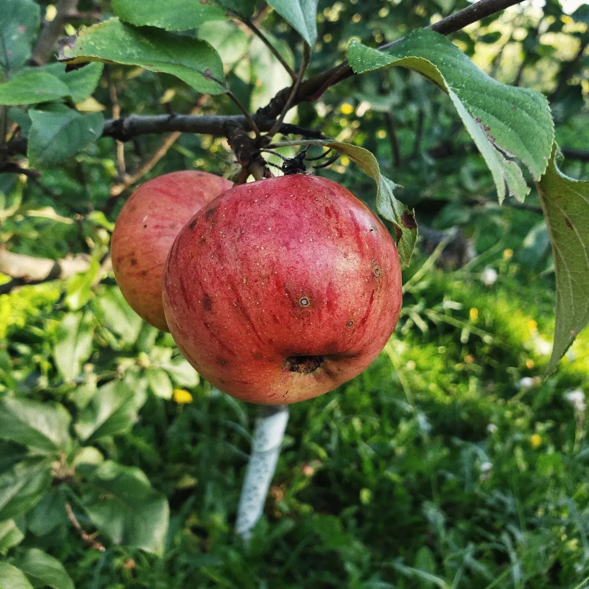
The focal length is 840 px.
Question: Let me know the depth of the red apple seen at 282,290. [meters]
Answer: 0.258 m.

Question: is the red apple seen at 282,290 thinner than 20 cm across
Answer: Yes.

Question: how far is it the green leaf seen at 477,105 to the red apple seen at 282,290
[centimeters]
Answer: 8.2 cm.

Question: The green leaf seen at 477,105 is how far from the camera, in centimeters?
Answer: 25.4 cm.

